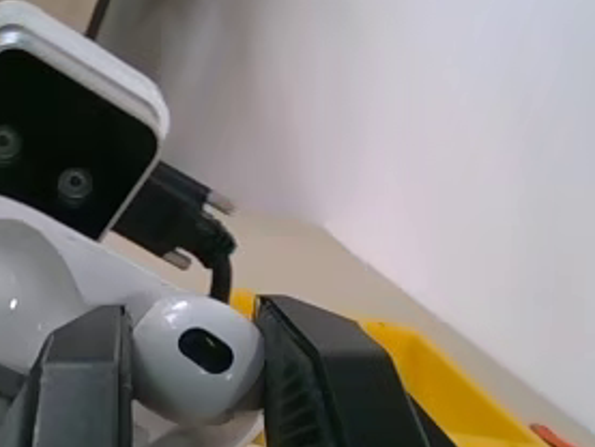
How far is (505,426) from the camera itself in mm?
487

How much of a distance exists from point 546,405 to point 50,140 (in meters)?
0.81

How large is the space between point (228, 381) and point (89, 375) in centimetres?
2.6

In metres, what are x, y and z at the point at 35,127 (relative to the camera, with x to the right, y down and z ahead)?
(-0.055, -0.020, 0.175)

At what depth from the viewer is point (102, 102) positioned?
0.18 m

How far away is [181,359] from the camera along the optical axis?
0.320ft

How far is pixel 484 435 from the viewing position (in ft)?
1.62

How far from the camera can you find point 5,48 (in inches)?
6.48

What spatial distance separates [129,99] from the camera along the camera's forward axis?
0.589 feet

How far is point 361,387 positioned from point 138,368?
1.22 inches

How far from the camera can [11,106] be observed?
6.72 inches

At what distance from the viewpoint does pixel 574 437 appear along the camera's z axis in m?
0.84

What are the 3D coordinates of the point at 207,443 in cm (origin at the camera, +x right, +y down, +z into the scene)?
(-1.1, 2.7, 10.2)

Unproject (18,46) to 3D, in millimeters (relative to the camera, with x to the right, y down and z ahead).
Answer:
(-56, -36, 165)

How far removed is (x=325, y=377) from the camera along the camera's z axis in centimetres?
7.7
